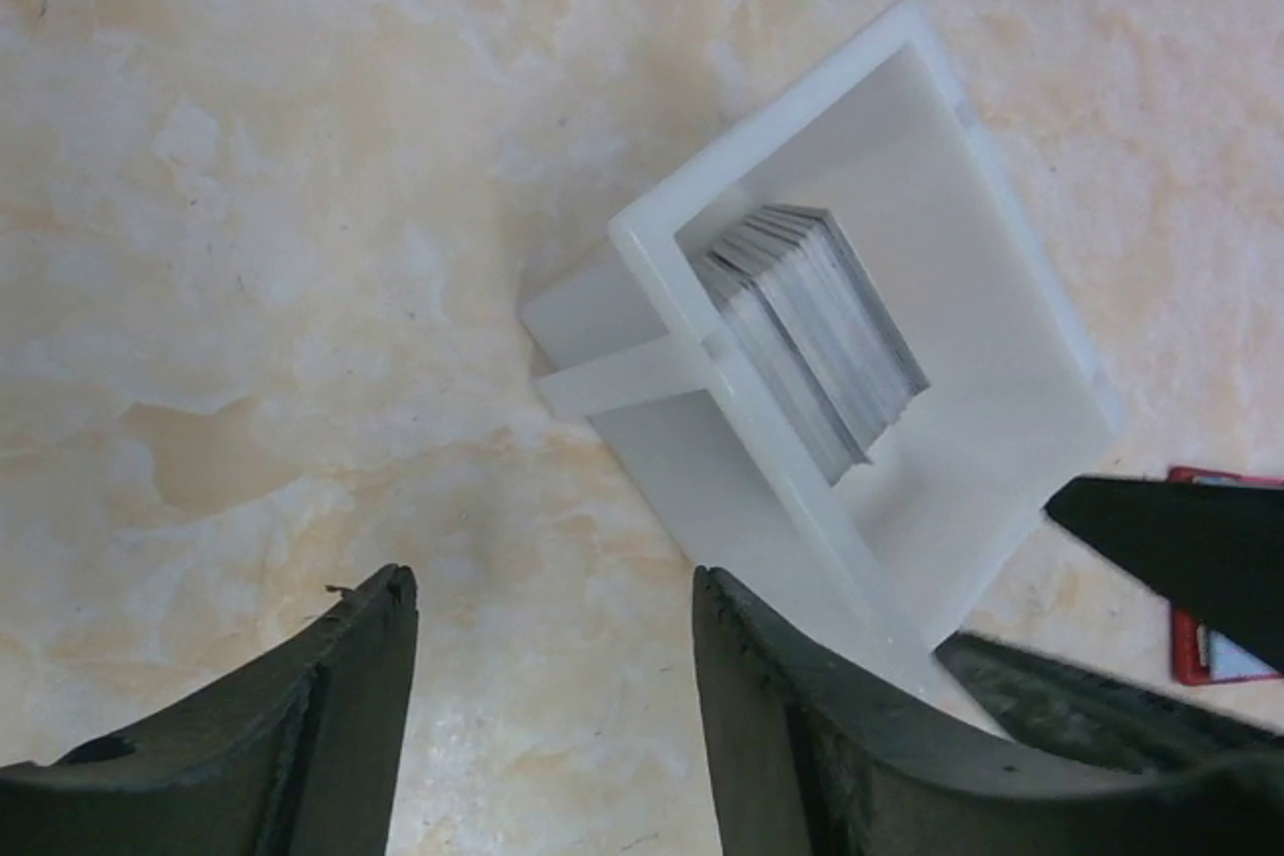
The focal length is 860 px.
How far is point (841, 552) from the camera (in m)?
0.202
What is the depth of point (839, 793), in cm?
7.5
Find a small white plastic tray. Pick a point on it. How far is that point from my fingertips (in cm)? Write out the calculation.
Where the fingertips would meet: pixel (551, 590), depth ~ 14.9 cm
Small white plastic tray: pixel (914, 536), depth ~ 30.8 cm
Forward = object depth - fingertip depth = 30.8 - 14.9 = 15.9 cm
Right of the fingertips ~ 13.1 cm
Down from the fingertips ~ 0.2 cm
Total distance = sqrt(forward**2 + right**2 + down**2) = sqrt(15.9**2 + 13.1**2 + 0.2**2) = 20.6 cm
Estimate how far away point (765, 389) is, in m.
0.192
